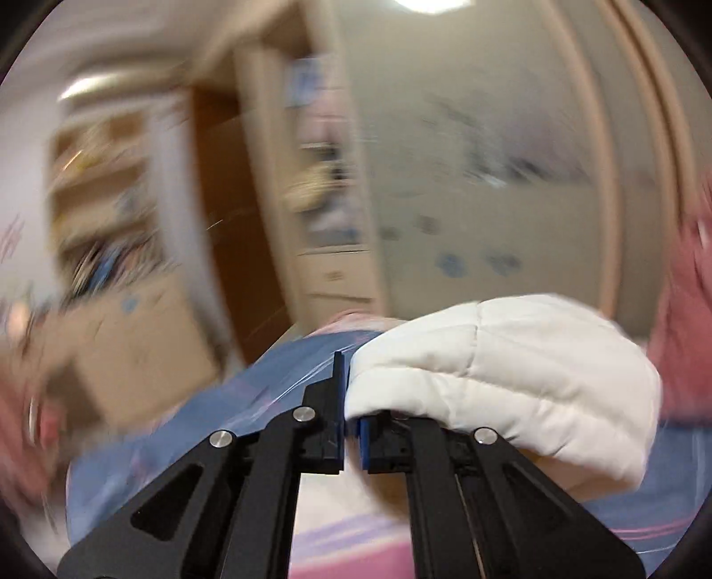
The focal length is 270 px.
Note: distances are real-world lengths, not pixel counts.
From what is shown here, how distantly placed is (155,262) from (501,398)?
187.7 cm

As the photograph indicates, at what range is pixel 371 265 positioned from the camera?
1004 mm

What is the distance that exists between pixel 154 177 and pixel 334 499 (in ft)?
6.685

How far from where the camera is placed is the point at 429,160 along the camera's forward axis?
71.3 centimetres

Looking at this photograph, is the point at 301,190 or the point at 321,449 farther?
the point at 301,190

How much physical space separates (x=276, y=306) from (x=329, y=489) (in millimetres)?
1893

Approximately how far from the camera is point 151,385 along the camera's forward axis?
1.241 metres

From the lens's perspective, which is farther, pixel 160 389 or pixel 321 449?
pixel 160 389

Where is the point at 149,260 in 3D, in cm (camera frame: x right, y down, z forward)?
(-132.2, -21.1, 141.9)

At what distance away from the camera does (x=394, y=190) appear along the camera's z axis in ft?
2.727

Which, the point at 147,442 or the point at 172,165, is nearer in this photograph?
the point at 147,442

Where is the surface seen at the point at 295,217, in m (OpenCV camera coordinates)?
(-0.289, -0.375, 1.311)

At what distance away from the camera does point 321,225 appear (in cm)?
120.1

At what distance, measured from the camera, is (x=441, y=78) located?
566 mm

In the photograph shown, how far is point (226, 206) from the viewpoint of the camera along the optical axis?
1642 mm

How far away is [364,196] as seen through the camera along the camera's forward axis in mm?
909

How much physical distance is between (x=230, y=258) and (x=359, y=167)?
1202 millimetres

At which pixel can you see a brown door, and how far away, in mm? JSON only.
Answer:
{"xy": [240, 214], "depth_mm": 1749}
